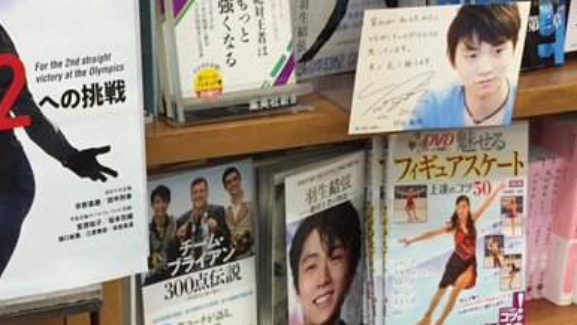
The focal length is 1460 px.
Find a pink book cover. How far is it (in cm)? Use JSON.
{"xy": [568, 204], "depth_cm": 151.7}
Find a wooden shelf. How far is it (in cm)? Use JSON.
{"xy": [534, 98], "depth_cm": 135.6}
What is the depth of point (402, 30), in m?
1.288
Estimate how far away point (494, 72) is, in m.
1.315
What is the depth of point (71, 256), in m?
1.129
